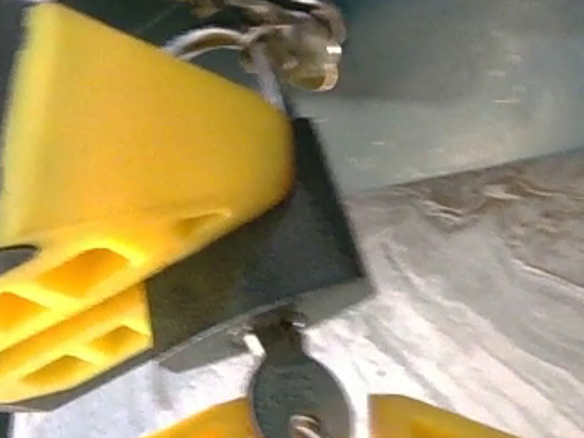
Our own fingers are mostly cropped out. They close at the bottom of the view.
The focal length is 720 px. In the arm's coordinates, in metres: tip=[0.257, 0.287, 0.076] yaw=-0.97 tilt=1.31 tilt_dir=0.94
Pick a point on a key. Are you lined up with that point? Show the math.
Key: pixel (298, 402)
Spot straight below the gripper: (322, 436)
Offset right in the image: about -0.001 m
Offset up in the image: about 0.004 m
Image right, in the arm's axes = (cos(yaw), sin(yaw)) = (cos(-0.97), sin(-0.97)) = (0.565, -0.825)
Image up, in the arm's axes = (-sin(yaw), cos(yaw)) = (0.825, 0.565)
Move = offset right * image right + offset up * image up = -0.001 * (0.565, -0.825) + 0.004 * (0.825, 0.565) = (0.003, 0.003) m
New position = tip + move = (0.257, 0.287) + (0.003, 0.003) = (0.260, 0.290) m
Distance to move = sqrt(0.003^2 + 0.003^2) = 0.004 m
Lined up (within 0.02 m)? 0.004 < 0.02, so yes
